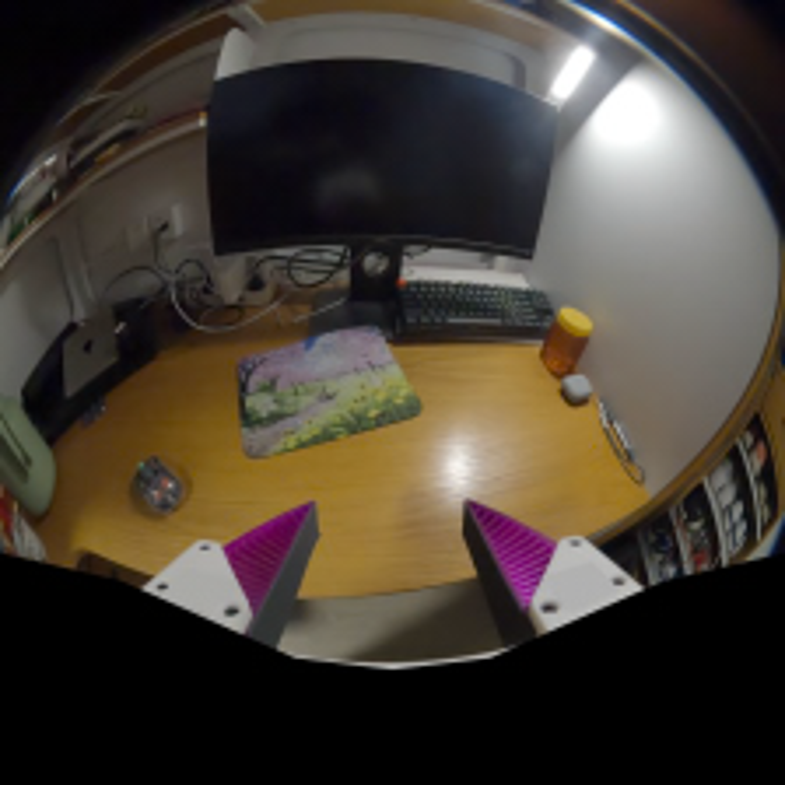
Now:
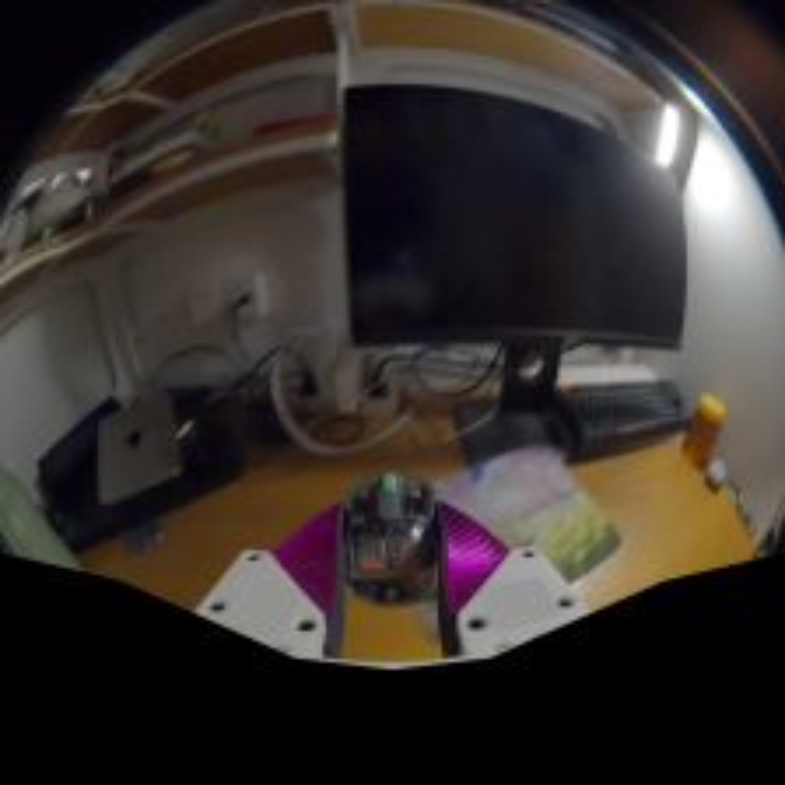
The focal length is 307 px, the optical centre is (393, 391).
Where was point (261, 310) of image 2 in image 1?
[177, 232]
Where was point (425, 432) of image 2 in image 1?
[287, 315]
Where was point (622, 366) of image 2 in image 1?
[492, 272]
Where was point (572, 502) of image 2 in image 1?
[383, 372]
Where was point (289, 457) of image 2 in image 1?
[188, 339]
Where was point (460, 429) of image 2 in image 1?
[312, 312]
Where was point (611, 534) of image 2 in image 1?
[411, 403]
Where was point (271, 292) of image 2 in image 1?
[184, 217]
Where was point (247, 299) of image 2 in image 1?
[166, 226]
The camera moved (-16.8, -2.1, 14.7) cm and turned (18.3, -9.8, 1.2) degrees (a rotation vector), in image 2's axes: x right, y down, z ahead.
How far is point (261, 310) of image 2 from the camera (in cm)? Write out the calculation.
In image 1: (177, 232)
Lens distortion: too large to triangulate
Depth by eye ≈ 54.7 cm
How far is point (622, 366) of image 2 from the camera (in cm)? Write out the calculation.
In image 1: (492, 272)
Lens distortion: too large to triangulate
Depth by eye ≈ 58.3 cm
